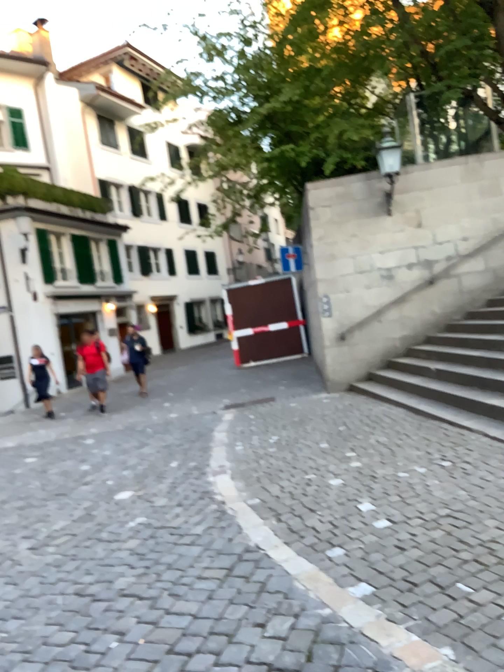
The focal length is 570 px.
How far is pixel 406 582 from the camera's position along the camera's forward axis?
2793 millimetres

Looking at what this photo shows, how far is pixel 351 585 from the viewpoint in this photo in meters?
2.86

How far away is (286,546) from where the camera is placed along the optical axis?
11.4ft

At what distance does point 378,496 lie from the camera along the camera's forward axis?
403 centimetres

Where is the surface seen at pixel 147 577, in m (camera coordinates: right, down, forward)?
(-0.61, 1.46, 3.31)

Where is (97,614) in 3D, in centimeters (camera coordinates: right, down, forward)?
(-80, 149, 296)

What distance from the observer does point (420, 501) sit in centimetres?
381

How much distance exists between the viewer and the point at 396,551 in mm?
3148

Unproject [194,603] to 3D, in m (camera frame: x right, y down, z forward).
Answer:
(-0.29, 1.41, 2.91)

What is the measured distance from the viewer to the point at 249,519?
4.05 meters

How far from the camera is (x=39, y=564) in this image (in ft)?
12.3

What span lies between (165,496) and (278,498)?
3.58 ft

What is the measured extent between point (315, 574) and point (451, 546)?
2.52ft

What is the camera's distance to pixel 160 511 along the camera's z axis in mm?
4508
